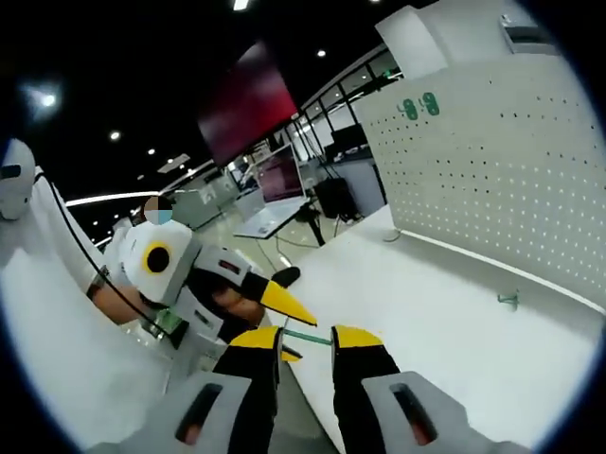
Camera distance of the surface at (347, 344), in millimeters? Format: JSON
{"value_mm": 83}
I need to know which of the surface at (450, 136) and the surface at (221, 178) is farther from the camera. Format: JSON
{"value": "surface at (221, 178)"}
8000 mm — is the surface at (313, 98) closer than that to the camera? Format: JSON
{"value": true}
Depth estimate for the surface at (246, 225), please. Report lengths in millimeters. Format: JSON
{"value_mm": 922}
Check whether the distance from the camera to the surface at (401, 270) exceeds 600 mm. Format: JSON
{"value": false}
